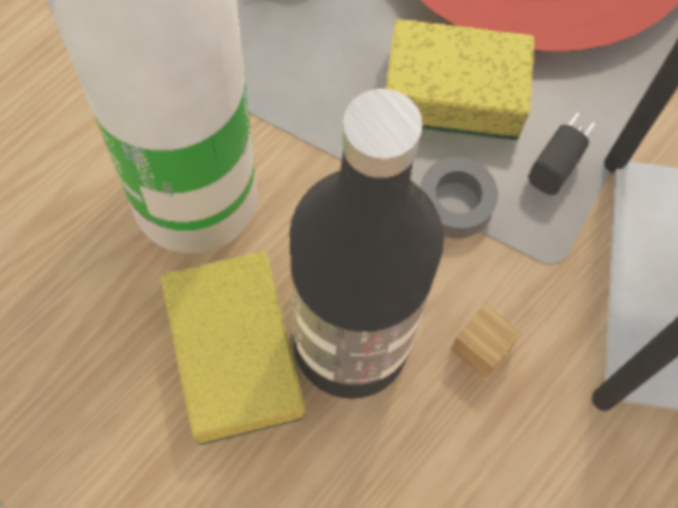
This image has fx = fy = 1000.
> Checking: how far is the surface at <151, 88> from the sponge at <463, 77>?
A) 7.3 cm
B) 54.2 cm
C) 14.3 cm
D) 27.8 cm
D)
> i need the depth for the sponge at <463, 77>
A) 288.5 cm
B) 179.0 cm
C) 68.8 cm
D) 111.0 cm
C)
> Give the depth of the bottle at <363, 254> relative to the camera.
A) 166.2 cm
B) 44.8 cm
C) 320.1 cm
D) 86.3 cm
B)
